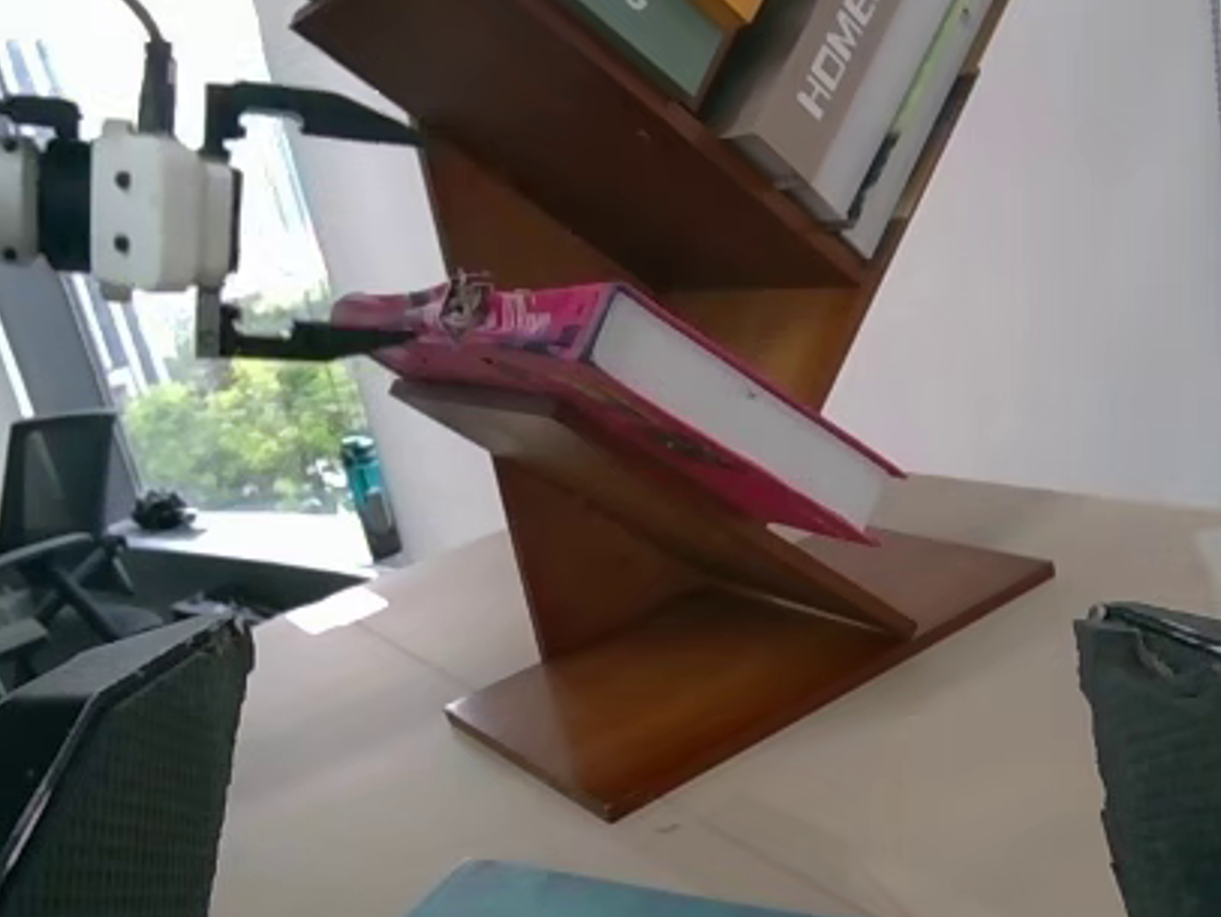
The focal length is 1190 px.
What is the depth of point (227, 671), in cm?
9.9
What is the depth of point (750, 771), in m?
0.496
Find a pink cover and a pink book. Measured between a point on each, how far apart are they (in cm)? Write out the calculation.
Pink cover: at (494, 341), depth ≈ 40.5 cm
Pink book: at (593, 344), depth ≈ 37.3 cm
Difference across the image ≈ 3.3 cm
Depth difference = 40.5 - 37.3 = 3.2 cm
Straight-line distance = √(difference across the image² + depth difference²) = √(3.3² + 3.2²) = 4.6 cm
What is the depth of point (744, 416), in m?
0.405
